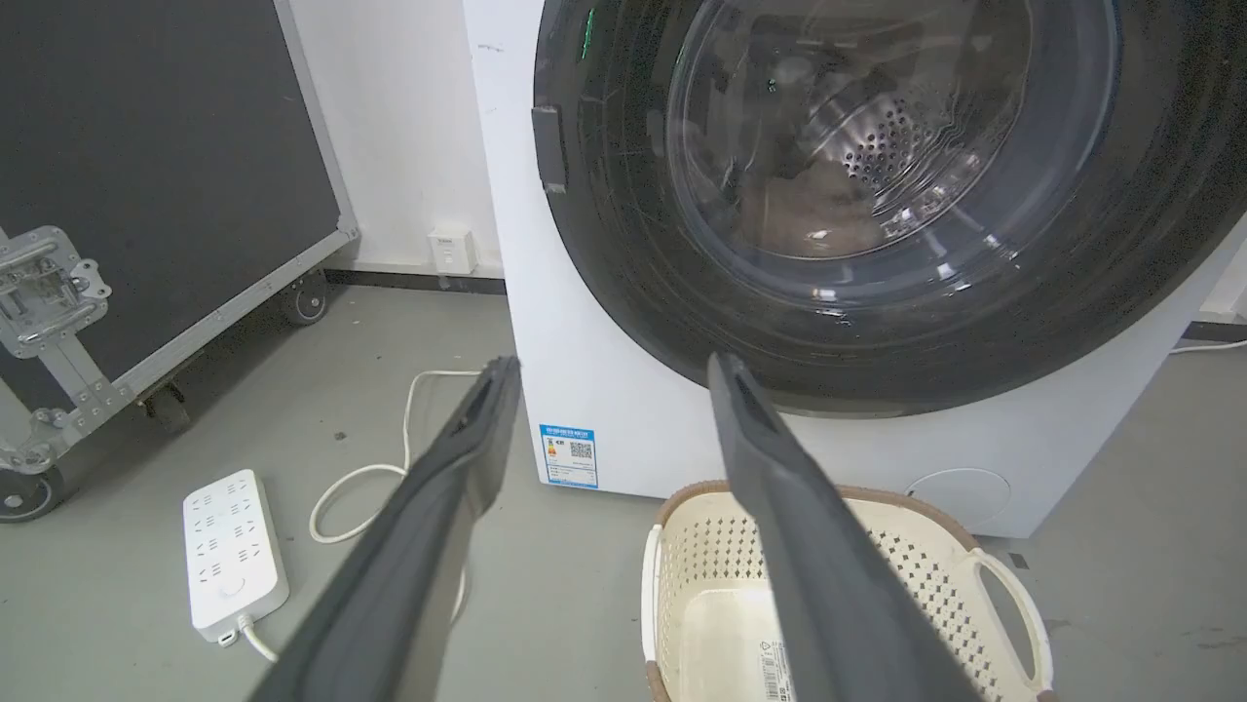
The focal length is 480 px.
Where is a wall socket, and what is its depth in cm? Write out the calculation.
Pixel: (449, 250)
Edge pixels: (447, 225), (460, 276)
Size in pixels = √((460 − 447)² + (276 − 225)²) = 53 px
Actual size ≈ 12.1 cm
Depth = focal length × actual size ÷ size in pixels = 480 × 12.1 ÷ 53 = 109.6 cm
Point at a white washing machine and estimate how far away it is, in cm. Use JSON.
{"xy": [624, 457], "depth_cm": 58.6}
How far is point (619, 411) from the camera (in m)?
0.543
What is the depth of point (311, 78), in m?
0.937
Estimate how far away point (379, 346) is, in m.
0.997
